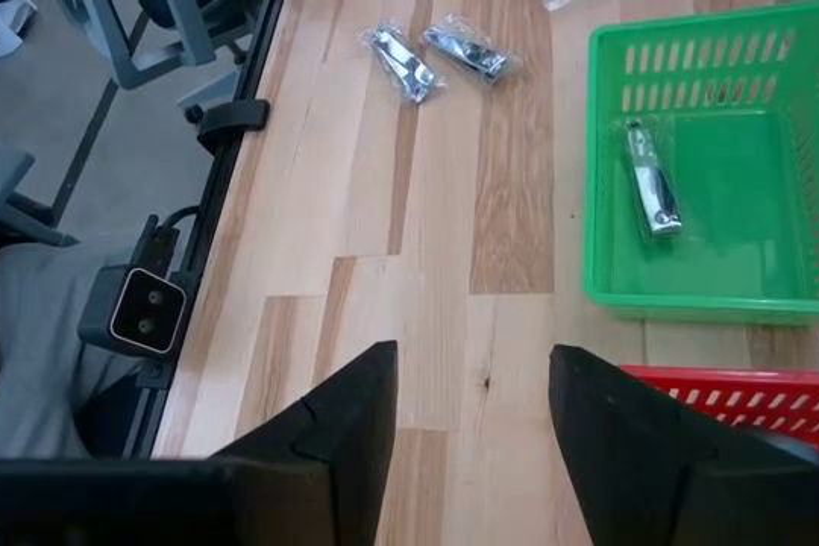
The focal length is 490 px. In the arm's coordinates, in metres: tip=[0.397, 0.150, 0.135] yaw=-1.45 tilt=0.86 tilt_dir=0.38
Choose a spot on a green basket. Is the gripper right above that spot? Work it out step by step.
Green basket: pixel (751, 81)
Where the gripper would land: (533, 445)
Error right in the picture ≈ 0.132 m
Error up in the picture ≈ 0.175 m
Picture right, in the arm's axes = (cos(yaw), sin(yaw)) = (cos(-1.45), sin(-1.45)) = (0.121, -0.993)
Picture up, in the arm's axes = (-sin(yaw), cos(yaw)) = (0.993, 0.121)
Move = error right · picture right + error up · picture up = 0.132 · (0.121, -0.993) + 0.175 · (0.993, 0.121) = (0.190, -0.110) m
Goal = tip + move = (0.397, 0.150) + (0.190, -0.110) = (0.587, 0.040) m
Distance to move = √(0.190² + (-0.110)²) = 0.220 m
Lined up (within 0.02 m)? 0.220 ≥ 0.02, so no
